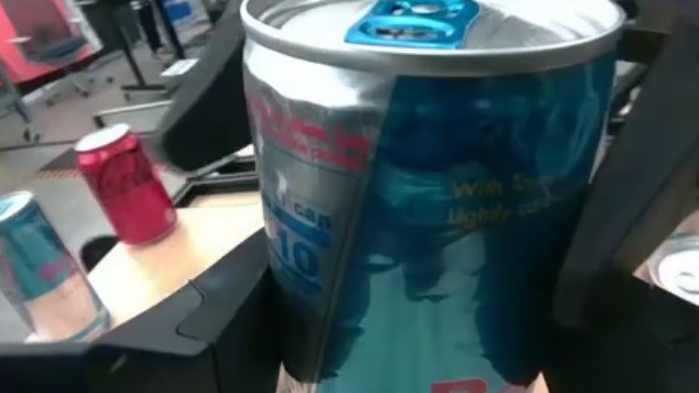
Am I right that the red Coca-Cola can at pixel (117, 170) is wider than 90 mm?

Nope

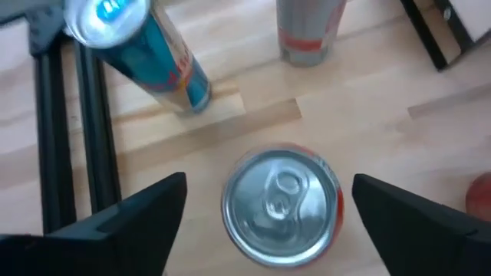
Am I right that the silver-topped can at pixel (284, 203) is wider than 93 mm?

Nope

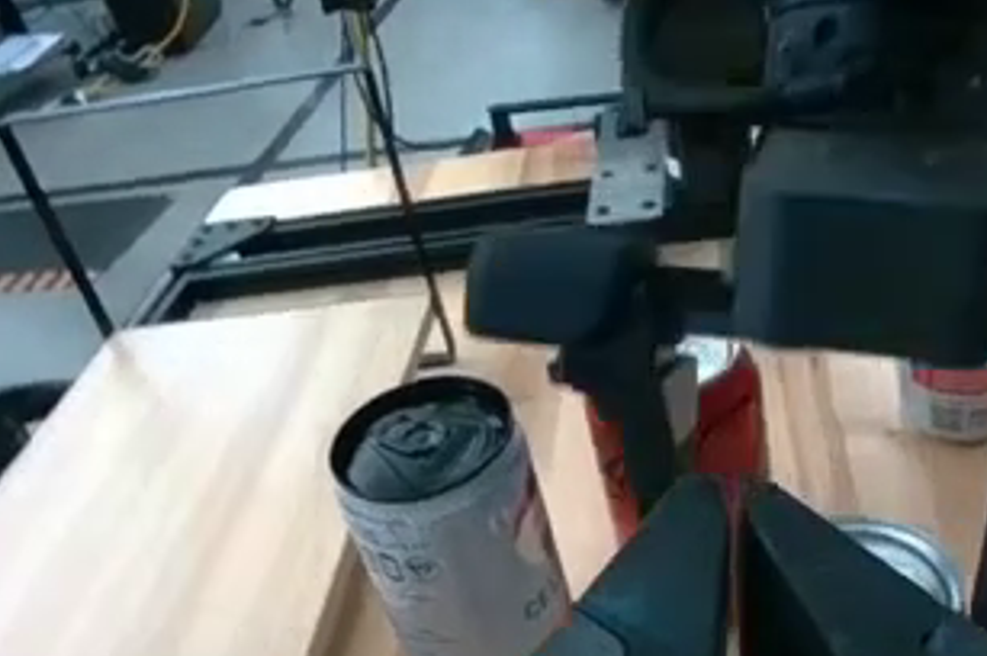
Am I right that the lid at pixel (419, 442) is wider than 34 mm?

Yep

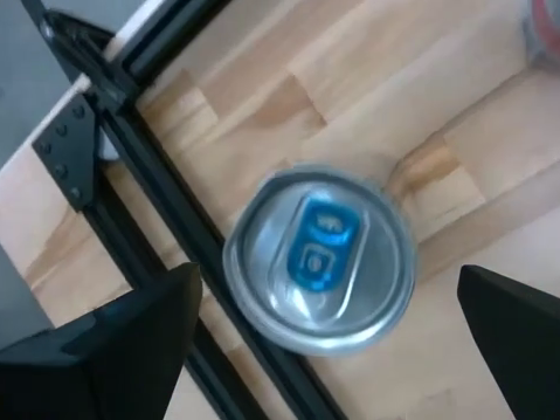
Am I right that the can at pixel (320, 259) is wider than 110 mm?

Nope

